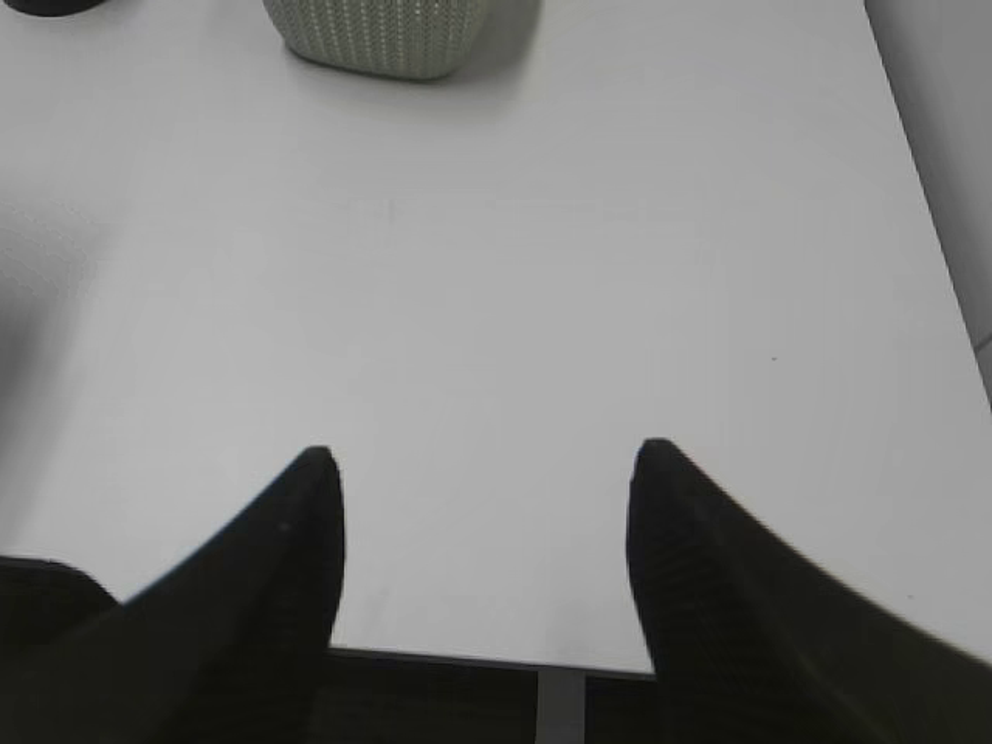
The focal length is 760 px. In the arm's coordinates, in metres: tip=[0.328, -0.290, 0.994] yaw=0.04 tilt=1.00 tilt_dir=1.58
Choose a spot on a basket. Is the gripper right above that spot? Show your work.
Basket: at (389, 34)
Spot straight below the gripper: (454, 705)
Gap right in the picture ≈ -0.044 m
Gap up in the picture ≈ 0.348 m
Picture right, in the arm's axes = (cos(yaw), sin(yaw)) = (cos(0.04), sin(0.04)) = (0.999, 0.040)
Picture up, in the arm's axes = (-sin(yaw), cos(yaw)) = (-0.040, 0.999)
Move = gap right * picture right + gap up * picture up = -0.044 * (0.999, 0.040) + 0.348 * (-0.040, 0.999) = (-0.058, 0.346) m
Target = tip + move = (0.328, -0.290) + (-0.058, 0.346) = (0.270, 0.056) m
Length of the move = sqrt((-0.058)^2 + 0.346^2) = 0.351 m
Lined up (within 0.02 m)? 0.351 >= 0.02, so no
